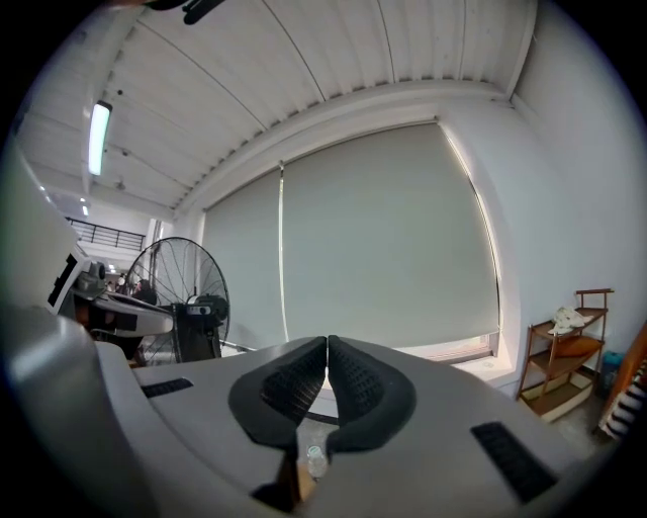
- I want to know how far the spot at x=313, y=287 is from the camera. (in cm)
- Approx. 140.7 cm.
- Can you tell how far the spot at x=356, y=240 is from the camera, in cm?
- Approx. 132.5 cm.
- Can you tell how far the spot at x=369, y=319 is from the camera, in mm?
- Approx. 1184 mm.
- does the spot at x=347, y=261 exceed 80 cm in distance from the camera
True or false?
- True.
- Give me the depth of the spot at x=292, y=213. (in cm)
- Approx. 163.0 cm.
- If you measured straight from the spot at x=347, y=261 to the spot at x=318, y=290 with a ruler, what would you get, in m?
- Approx. 0.372 m.
